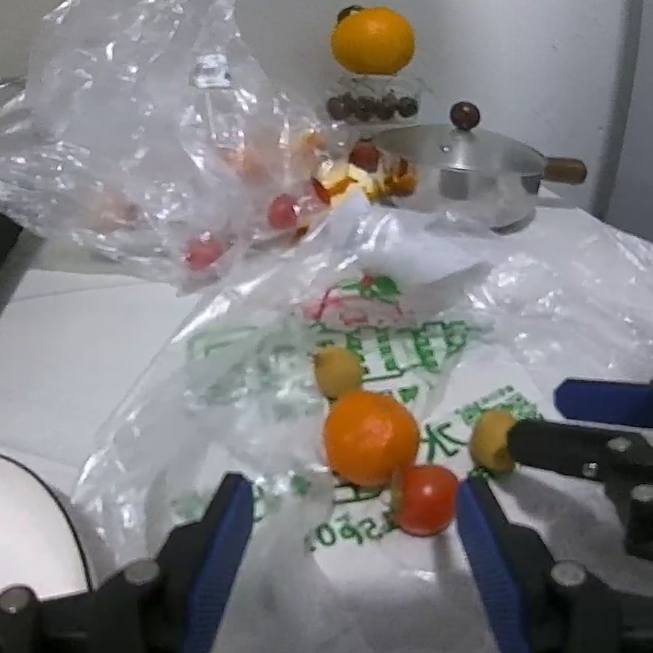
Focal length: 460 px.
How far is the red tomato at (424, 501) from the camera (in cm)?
17.4
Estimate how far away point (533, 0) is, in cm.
50.6
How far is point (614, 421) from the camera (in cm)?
16.7
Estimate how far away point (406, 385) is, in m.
0.239
